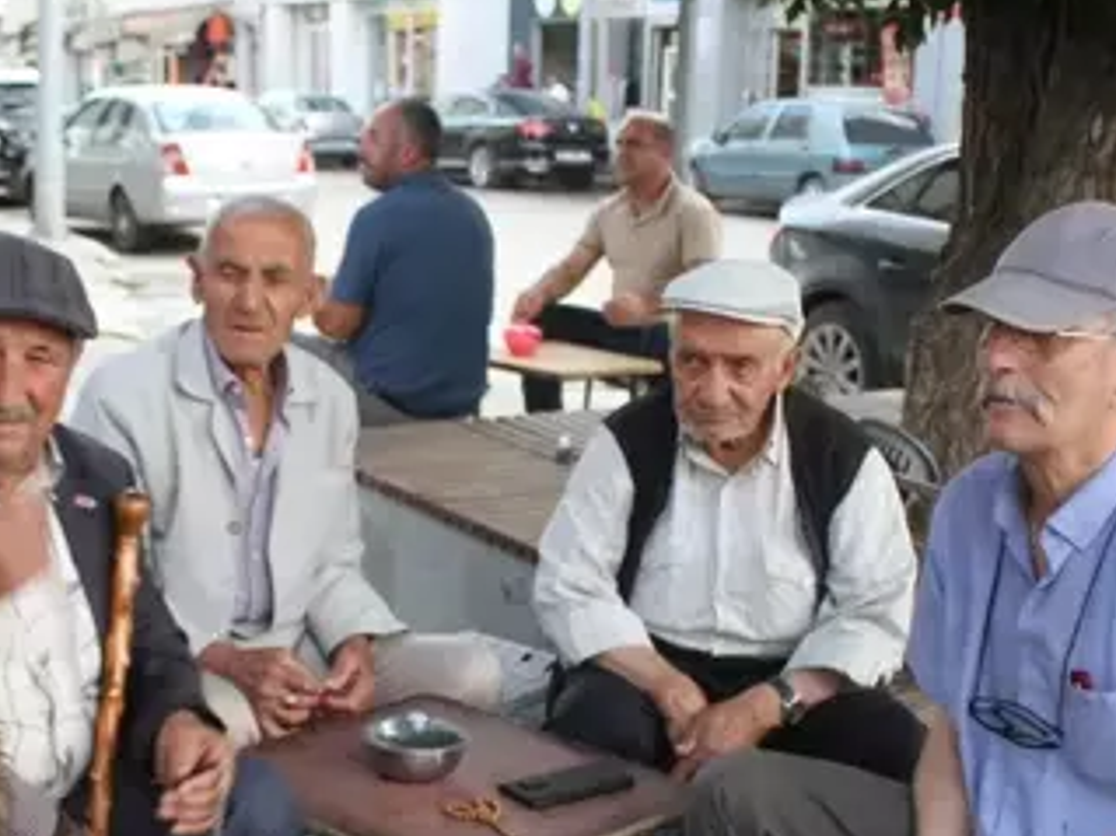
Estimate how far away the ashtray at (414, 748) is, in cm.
302.1
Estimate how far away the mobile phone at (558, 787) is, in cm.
295.1
